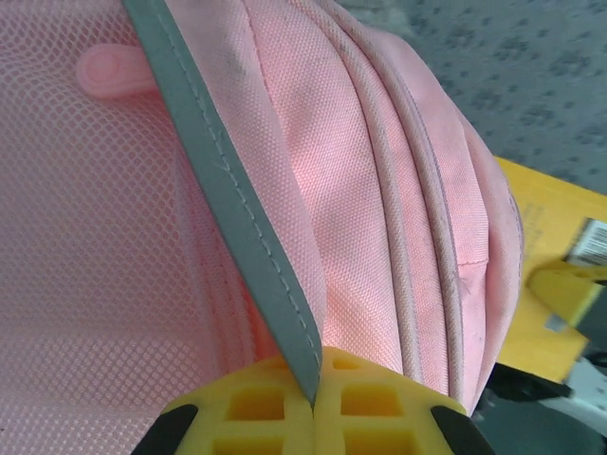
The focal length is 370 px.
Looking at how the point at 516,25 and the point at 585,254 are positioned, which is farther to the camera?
the point at 516,25

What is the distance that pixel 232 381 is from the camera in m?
0.072

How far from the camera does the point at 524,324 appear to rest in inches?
10.67

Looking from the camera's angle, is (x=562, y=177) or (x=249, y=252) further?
(x=562, y=177)

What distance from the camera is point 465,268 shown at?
146 millimetres

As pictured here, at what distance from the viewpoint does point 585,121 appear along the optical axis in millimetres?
567

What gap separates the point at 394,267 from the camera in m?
0.115

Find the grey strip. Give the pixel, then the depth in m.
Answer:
[237,237], 0.070 m

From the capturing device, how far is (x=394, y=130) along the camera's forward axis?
12.3 centimetres

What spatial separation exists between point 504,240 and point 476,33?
1.931ft

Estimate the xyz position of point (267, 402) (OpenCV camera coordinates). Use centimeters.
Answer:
(-0.8, 3.4, 7.2)

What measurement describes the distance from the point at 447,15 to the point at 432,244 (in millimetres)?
646

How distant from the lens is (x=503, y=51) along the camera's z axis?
595 mm

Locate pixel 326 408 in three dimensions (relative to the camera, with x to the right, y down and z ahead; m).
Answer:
(0.003, 0.031, 0.063)

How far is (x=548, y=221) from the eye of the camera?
0.251 metres

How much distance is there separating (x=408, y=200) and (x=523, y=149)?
640 millimetres

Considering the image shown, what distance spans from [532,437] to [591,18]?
63.8 cm

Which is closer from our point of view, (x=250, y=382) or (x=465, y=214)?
(x=250, y=382)
